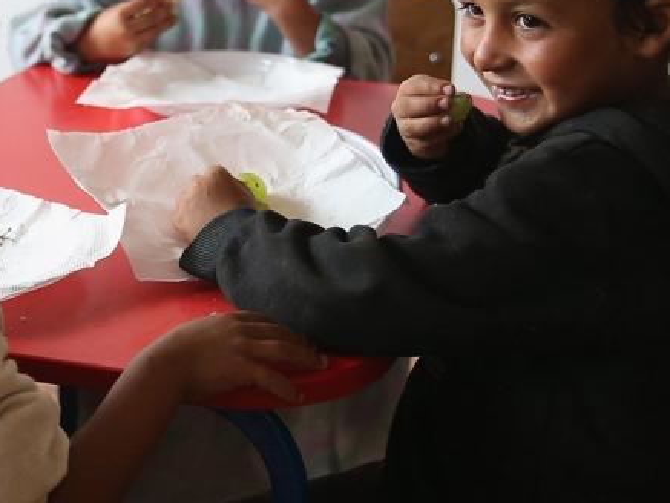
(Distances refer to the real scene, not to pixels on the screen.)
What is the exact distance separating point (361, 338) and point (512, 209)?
0.53 ft

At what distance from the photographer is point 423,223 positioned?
1.34 metres

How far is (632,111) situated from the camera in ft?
4.38

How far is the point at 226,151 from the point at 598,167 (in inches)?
22.7

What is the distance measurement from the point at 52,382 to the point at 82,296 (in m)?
0.11

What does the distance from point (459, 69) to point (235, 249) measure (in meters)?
1.84

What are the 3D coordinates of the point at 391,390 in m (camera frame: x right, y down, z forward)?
(0.07, 0.19, 2.13)

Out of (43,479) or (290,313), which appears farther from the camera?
(290,313)

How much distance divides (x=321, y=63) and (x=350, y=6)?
0.65ft

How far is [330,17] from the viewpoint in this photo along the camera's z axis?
2.26 m

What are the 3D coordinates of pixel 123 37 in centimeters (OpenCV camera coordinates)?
(-29, -30, 213)

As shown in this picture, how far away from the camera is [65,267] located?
1426mm

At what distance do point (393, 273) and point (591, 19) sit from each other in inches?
11.5

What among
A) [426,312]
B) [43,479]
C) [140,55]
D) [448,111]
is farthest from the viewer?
[140,55]

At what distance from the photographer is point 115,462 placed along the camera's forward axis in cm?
119

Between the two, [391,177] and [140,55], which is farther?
[140,55]

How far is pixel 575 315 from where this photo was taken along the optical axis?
1317mm

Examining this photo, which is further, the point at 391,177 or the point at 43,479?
the point at 391,177

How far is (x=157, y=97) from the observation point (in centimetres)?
203

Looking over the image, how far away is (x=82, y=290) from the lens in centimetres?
143

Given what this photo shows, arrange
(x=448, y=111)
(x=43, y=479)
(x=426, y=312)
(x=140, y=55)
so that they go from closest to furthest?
1. (x=43, y=479)
2. (x=426, y=312)
3. (x=448, y=111)
4. (x=140, y=55)

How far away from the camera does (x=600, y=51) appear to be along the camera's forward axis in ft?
4.58

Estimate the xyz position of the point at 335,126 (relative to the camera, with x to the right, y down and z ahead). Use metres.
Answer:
(0.00, -0.15, 1.93)
